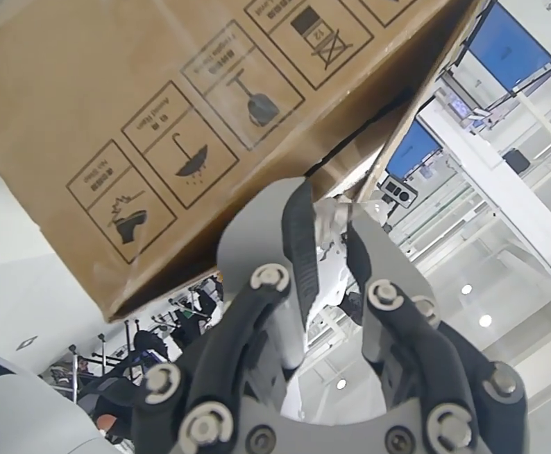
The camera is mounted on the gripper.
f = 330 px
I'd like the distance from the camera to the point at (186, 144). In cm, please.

15.5 centimetres

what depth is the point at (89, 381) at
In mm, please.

3311 millimetres

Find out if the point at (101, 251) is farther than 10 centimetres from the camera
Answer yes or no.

yes

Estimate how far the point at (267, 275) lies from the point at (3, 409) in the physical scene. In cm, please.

69.2 centimetres

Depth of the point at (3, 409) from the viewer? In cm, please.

57.0 centimetres

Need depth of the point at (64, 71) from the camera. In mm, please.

168 millimetres

